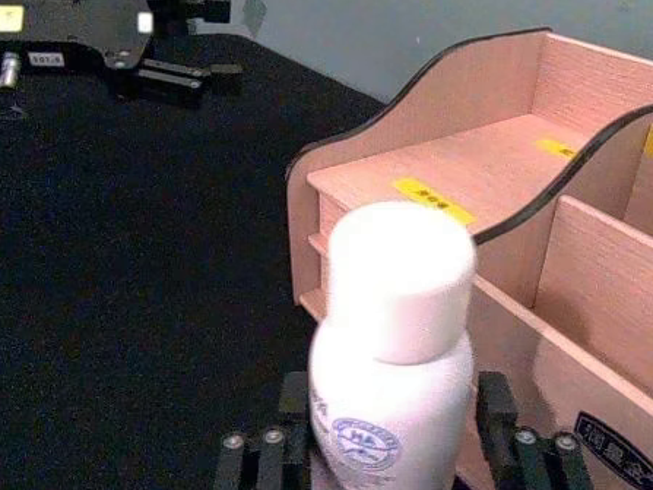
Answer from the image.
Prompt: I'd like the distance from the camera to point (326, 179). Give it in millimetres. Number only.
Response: 293

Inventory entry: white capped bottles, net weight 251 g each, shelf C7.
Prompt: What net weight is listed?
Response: The listed net weight is 251 g each.

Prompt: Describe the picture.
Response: A gripper's fingers are on either side of a white capped bottle, in front of a wooden desk organizer with yellow labels on a black surface, with part of a black robotic device in the background.

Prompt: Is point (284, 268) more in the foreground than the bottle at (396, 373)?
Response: no

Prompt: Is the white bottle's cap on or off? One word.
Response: On

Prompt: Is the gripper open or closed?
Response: The gripper is partly open, with its fingers on either side of a white bottle.

